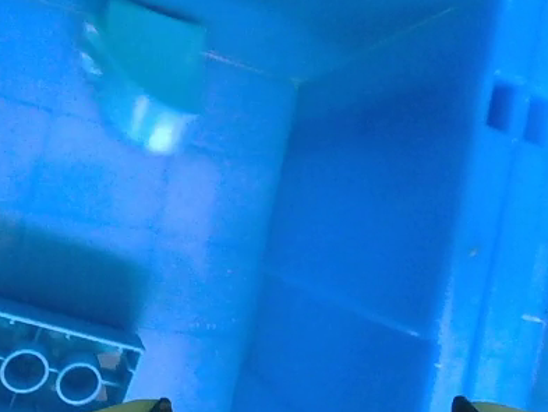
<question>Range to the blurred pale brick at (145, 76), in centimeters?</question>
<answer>17.1</answer>
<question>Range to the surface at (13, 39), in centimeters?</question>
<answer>17.9</answer>
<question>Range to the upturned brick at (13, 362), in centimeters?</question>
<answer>16.5</answer>
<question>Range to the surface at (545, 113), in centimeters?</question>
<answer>11.9</answer>
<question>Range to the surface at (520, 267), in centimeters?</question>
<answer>11.7</answer>
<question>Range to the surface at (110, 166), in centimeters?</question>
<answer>19.0</answer>
